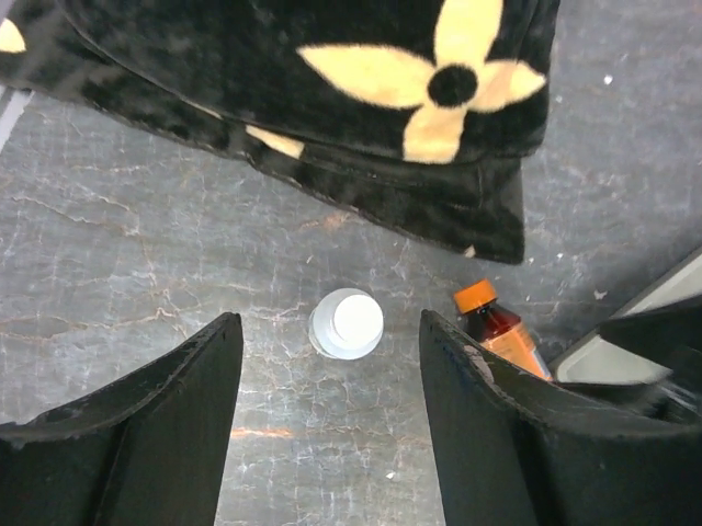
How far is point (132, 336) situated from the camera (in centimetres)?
34.9

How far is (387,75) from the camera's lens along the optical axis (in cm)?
29.6

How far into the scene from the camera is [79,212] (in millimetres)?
361

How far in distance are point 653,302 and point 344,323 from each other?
0.28 m

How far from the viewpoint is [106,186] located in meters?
0.37

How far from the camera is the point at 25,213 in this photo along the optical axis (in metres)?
0.35

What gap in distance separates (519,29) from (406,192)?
13.8 cm

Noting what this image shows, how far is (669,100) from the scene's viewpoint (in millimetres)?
447

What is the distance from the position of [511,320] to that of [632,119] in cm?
24.0

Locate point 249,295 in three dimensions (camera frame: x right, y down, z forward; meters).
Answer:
(-0.079, 0.025, 0.365)

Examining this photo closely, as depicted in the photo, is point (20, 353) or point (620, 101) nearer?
point (20, 353)

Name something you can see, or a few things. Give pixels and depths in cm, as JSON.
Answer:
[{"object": "small white bottle", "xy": [347, 323], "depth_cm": 27.1}]

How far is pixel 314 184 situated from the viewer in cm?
38.1

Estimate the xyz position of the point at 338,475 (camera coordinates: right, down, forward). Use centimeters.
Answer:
(-1.0, 15.7, 34.9)

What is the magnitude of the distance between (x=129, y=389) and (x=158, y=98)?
35.0 centimetres

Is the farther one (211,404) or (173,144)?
(173,144)

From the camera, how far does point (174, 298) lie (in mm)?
358

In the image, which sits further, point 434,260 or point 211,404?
point 434,260
